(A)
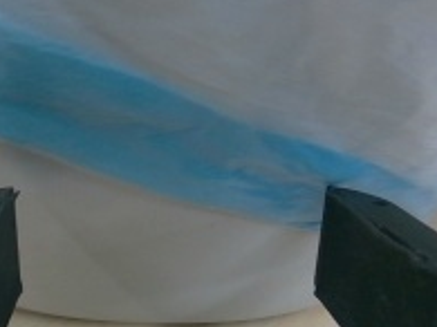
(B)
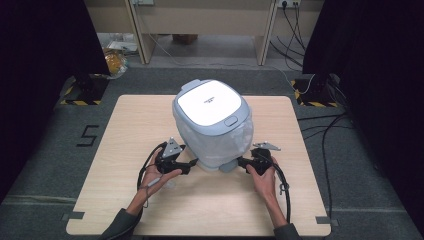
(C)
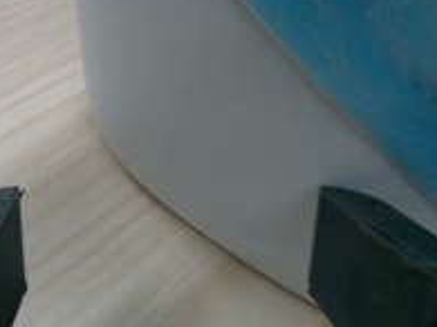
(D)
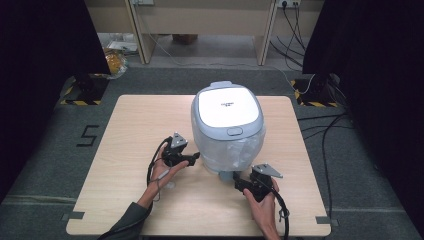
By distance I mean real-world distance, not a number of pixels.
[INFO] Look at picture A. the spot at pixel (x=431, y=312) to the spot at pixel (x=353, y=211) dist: 2 centimeters
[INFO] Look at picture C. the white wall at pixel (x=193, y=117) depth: 13 centimeters
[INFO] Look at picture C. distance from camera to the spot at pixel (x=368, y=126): 10 centimeters
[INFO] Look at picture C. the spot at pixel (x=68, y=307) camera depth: 14 centimeters
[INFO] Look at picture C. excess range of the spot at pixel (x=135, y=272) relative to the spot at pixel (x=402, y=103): 5 centimeters
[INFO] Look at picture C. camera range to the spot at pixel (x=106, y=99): 15 centimeters
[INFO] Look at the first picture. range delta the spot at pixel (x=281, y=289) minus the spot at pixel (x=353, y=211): 7 centimeters
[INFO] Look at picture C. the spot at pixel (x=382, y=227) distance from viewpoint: 9 centimeters
